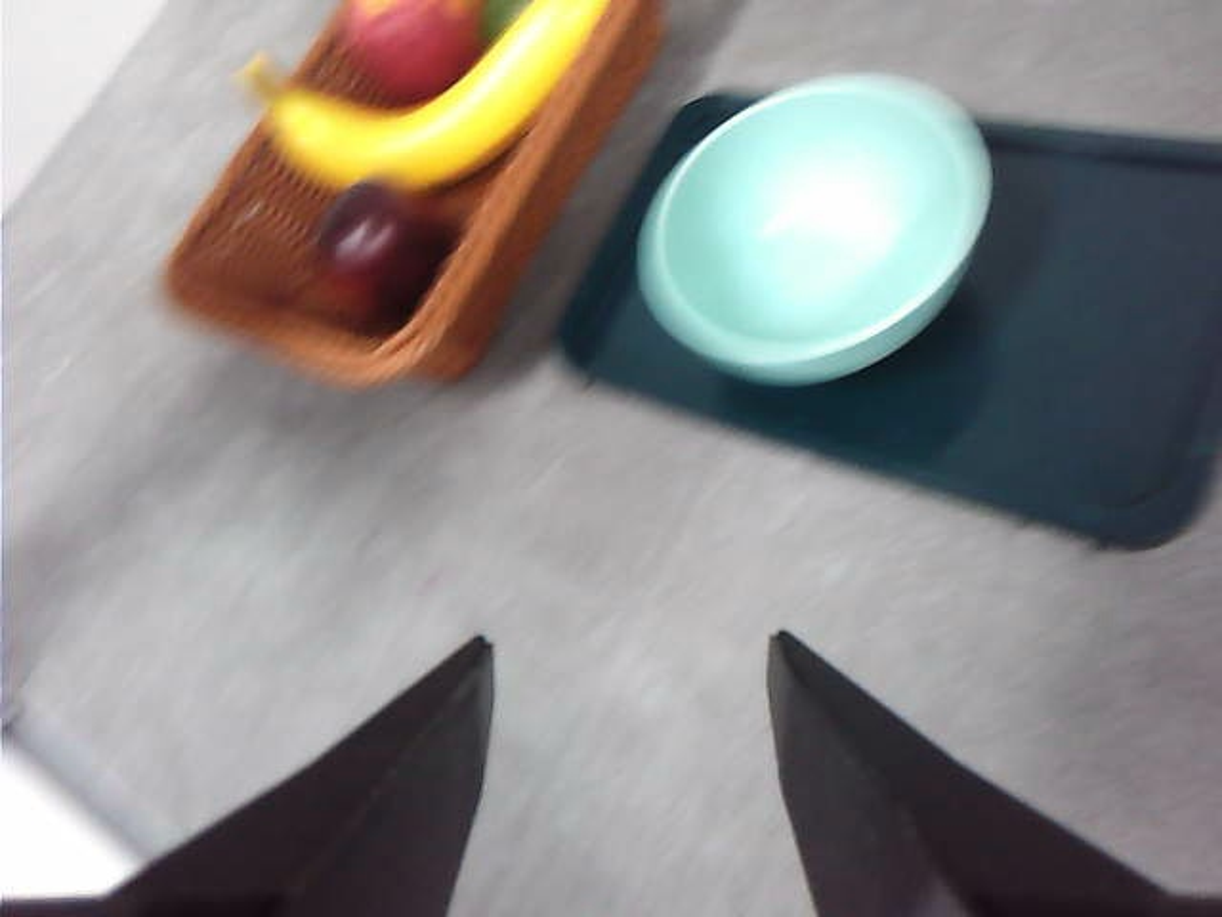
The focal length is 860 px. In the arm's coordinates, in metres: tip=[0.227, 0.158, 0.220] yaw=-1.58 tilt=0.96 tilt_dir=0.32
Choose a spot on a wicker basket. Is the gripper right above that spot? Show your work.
Wicker basket: at (243, 276)
Spot straight below the gripper: (878, 824)
Gap right in the picture ≈ -0.286 m
Gap up in the picture ≈ 0.275 m
Picture right, in the arm's axes = (cos(yaw), sin(yaw)) = (cos(-1.58), sin(-1.58)) = (-0.009, -1.000)
Picture up, in the arm's axes = (-sin(yaw), cos(yaw)) = (1.000, -0.009)
Move = gap right * picture right + gap up * picture up = -0.286 * (-0.009, -1.000) + 0.275 * (1.000, -0.009) = (0.278, 0.284) m
Target = tip + move = (0.227, 0.158) + (0.278, 0.284) = (0.505, 0.442) m
Length of the move = sqrt(0.278^2 + 0.284^2) = 0.397 m
Lined up (within 0.02 m)? 0.397 >= 0.02, so no
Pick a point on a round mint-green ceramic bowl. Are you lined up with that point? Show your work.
Round mint-green ceramic bowl: at (808, 237)
Spot straight below the gripper: (878, 824)
Gap right in the picture ≈ 0.006 m (measured parallel to the ground, though from here the point appears left of the landing spot)
Gap up in the picture ≈ 0.231 m
Picture right, in the arm's axes = (cos(yaw), sin(yaw)) = (cos(-1.58), sin(-1.58)) = (-0.009, -1.000)
Picture up, in the arm's axes = (-sin(yaw), cos(yaw)) = (1.000, -0.009)
Move = gap right * picture right + gap up * picture up = 0.006 * (-0.009, -1.000) + 0.231 * (1.000, -0.009) = (0.231, -0.008) m
Target = tip + move = (0.227, 0.158) + (0.231, -0.008) = (0.458, 0.150) m
Length of the move = sqrt(0.231^2 + (-0.008)^2) = 0.231 m
Lined up (within 0.02 m)? 0.231 >= 0.02, so no
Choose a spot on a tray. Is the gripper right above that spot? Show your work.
Tray: at (1058, 400)
Spot straight below the gripper: (878, 824)
Gap right in the picture ≈ 0.084 m
Gap up in the picture ≈ 0.138 m
Picture right, in the arm's axes = (cos(yaw), sin(yaw)) = (cos(-1.58), sin(-1.58)) = (-0.009, -1.000)
Picture up, in the arm's axes = (-sin(yaw), cos(yaw)) = (1.000, -0.009)
Move = gap right * picture right + gap up * picture up = 0.084 * (-0.009, -1.000) + 0.138 * (1.000, -0.009) = (0.137, -0.085) m
Target = tip + move = (0.227, 0.158) + (0.137, -0.085) = (0.364, 0.073) m
Length of the move = sqrt(0.137^2 + (-0.085)^2) = 0.161 m
Lined up (within 0.02 m)? 0.161 >= 0.02, so no
